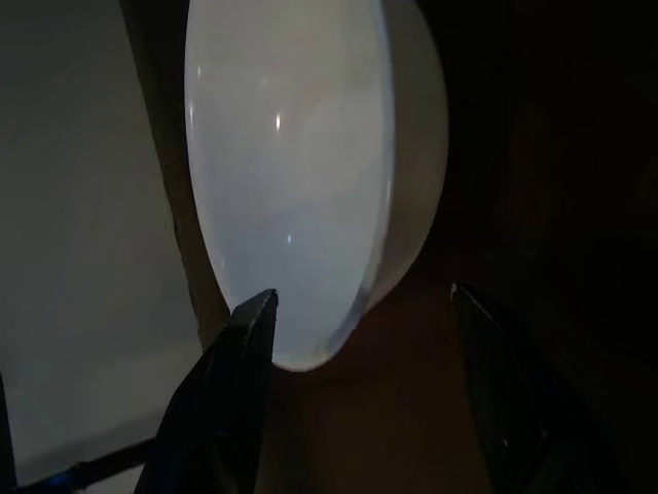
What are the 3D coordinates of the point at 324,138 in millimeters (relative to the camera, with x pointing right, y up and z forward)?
(-4, 51, 198)

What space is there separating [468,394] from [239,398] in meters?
0.05

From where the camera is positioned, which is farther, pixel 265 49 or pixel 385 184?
pixel 265 49

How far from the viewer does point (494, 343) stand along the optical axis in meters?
0.08

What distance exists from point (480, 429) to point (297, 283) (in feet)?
0.40

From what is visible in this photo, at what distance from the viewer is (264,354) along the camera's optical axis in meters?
0.09

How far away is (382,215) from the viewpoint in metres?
0.09

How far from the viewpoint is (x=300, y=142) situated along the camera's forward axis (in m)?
0.21

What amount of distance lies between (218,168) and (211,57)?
54mm

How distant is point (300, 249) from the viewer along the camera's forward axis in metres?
0.21

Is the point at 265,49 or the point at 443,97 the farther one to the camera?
the point at 265,49

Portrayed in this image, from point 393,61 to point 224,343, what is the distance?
6.3 cm

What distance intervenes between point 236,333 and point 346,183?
118mm

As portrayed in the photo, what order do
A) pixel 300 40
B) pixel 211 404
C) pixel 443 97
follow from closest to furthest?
pixel 211 404, pixel 443 97, pixel 300 40

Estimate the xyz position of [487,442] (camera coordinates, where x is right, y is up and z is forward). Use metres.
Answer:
(0.030, -0.038, 0.079)

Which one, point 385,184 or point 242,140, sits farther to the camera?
point 242,140

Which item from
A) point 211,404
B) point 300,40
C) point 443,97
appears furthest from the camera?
point 300,40

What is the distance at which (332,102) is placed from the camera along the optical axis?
0.19 m

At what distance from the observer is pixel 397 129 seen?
0.08 meters

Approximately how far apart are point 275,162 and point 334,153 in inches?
1.55

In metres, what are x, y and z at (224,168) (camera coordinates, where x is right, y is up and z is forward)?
(-0.056, 0.041, 0.219)

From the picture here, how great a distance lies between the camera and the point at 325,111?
0.634 ft

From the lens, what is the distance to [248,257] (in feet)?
0.70
